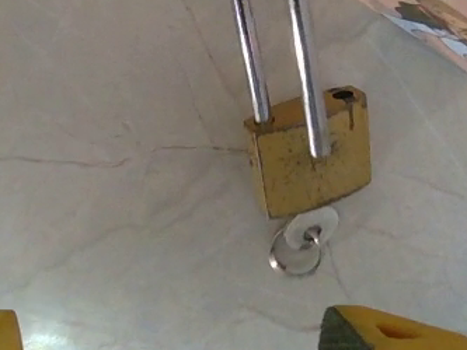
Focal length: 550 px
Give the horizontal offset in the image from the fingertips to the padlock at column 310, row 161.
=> Right by 3.4 centimeters.
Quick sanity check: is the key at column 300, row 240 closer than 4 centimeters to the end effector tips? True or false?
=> False.
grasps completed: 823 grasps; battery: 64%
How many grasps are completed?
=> 823 grasps
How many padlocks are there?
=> one padlock
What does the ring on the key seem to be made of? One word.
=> metal
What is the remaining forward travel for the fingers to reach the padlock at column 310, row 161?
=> Approx. 4.9 centimeters.
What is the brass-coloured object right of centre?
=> a padlock
